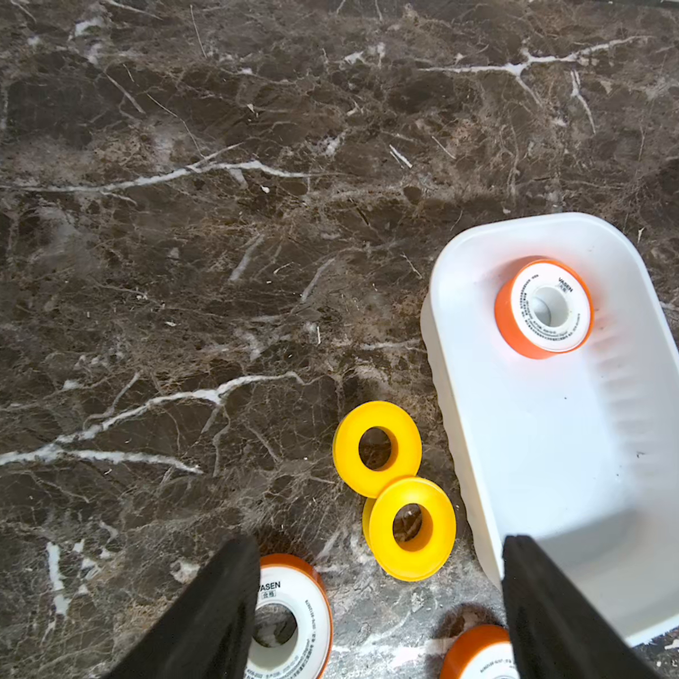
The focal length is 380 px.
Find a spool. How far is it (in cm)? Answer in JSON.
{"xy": [542, 303], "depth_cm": 29.9}
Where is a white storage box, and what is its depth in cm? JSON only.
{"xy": [576, 432], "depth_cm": 29.7}
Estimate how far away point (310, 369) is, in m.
0.279
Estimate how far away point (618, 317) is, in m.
0.288
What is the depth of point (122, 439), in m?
0.248
